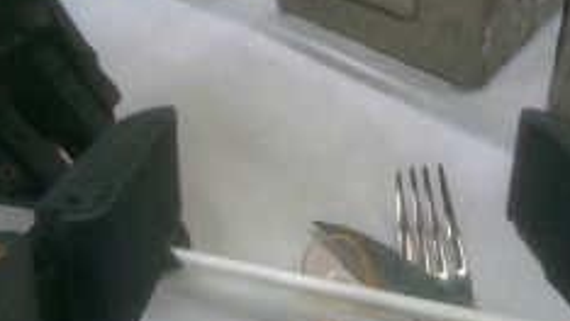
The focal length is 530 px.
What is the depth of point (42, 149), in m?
0.172
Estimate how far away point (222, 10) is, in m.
0.364
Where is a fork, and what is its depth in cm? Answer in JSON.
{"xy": [432, 246], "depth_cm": 20.6}
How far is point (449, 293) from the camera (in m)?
0.186
